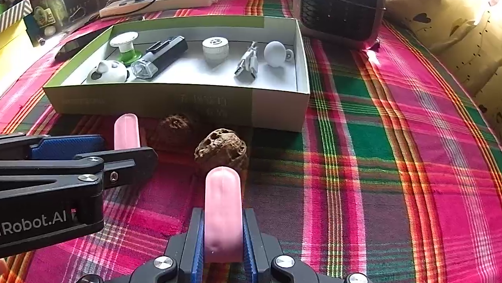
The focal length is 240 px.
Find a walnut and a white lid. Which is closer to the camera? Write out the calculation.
Walnut: at (220, 149), depth: about 13.4 cm
White lid: at (122, 41), depth: about 23.3 cm
Depths: 13.4 < 23.3
Answer: walnut
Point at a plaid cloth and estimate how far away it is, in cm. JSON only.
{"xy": [395, 184], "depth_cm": 13.5}
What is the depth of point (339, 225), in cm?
12.4
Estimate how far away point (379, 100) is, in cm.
19.2
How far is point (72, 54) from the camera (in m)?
0.310
